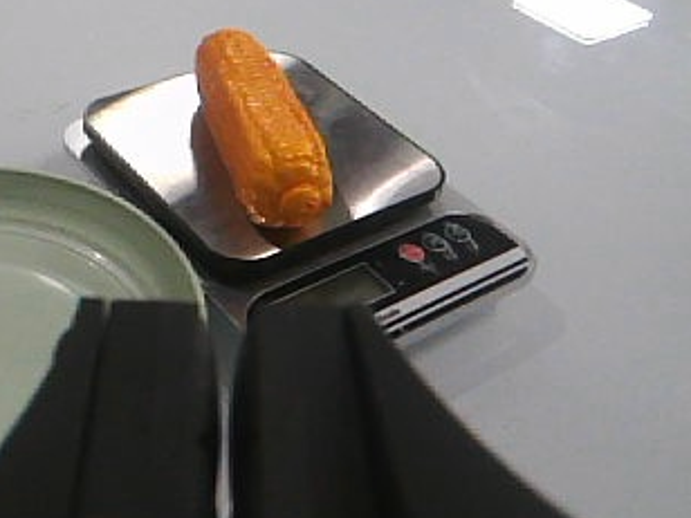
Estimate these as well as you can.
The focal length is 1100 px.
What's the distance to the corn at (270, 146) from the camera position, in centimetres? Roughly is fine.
47 cm

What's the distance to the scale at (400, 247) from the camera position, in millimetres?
499 mm

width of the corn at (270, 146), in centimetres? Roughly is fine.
4 cm

